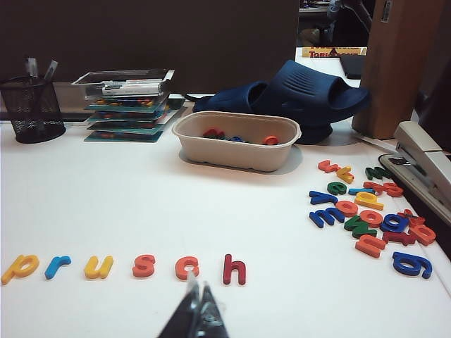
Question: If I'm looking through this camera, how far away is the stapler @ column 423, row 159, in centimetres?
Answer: 39.2 cm.

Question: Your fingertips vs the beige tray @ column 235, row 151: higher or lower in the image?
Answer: Lower.

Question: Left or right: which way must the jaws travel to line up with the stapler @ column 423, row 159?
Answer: Right.

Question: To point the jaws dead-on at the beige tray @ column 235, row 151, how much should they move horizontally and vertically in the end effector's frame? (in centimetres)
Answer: Right: 1.1 cm; down: 13.1 cm.

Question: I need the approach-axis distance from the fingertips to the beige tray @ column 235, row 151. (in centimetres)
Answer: 32.8 cm.

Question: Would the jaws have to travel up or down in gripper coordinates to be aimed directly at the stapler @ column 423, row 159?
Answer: Down.

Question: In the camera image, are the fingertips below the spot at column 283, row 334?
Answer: No.

